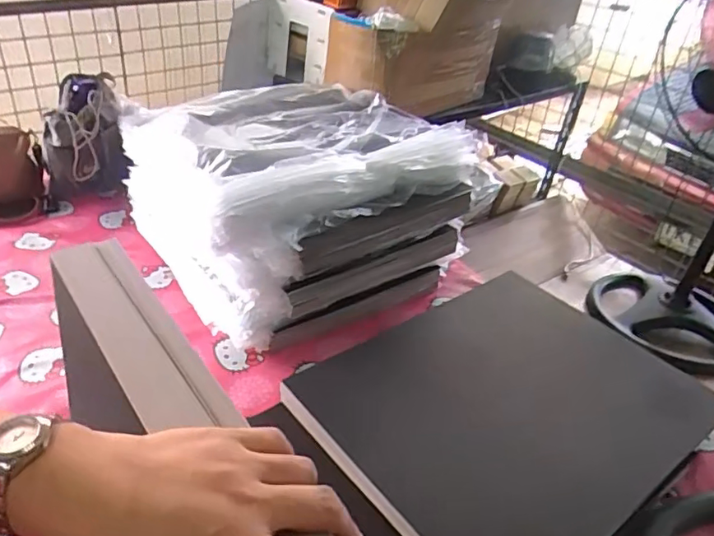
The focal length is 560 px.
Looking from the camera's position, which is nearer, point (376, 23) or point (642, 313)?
point (376, 23)

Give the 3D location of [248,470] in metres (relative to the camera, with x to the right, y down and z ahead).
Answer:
(-0.055, 0.103, 0.276)

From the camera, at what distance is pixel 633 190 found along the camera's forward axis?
196.4 centimetres

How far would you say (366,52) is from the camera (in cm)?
129.9

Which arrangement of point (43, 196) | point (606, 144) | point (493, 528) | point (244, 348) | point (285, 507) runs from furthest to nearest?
point (606, 144) → point (43, 196) → point (244, 348) → point (493, 528) → point (285, 507)

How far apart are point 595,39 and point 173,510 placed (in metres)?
1.83

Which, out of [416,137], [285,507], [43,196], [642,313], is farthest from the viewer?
[642,313]

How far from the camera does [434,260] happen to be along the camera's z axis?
106.4cm

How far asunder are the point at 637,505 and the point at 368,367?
0.37 meters

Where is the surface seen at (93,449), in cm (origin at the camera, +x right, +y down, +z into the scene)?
(-13.0, 8.9, 25.9)

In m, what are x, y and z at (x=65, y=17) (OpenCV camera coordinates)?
(-0.654, -0.562, 1.183)

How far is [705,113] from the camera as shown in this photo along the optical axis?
1.28 metres

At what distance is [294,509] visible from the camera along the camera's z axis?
0.889 ft

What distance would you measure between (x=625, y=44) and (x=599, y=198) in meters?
0.73

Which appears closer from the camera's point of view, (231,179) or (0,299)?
(231,179)

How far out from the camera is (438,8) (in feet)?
4.13

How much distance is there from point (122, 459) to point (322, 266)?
1.995 ft

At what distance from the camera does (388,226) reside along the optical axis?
3.006 feet

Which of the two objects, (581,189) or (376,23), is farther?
(581,189)

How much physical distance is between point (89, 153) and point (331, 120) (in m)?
0.55

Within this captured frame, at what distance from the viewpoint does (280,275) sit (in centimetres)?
83.1

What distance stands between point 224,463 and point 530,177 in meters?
1.69

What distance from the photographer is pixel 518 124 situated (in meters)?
2.05
